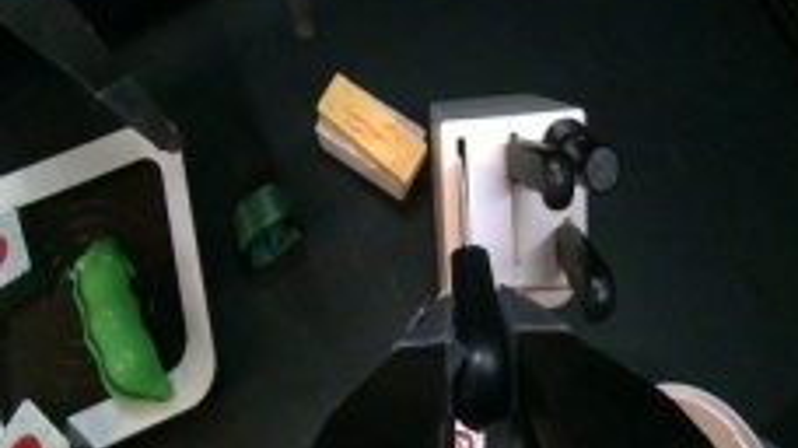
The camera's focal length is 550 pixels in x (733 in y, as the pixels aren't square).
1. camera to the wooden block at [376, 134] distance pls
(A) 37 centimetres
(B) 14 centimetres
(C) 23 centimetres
A
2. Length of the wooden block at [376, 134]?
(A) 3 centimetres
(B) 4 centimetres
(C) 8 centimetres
C
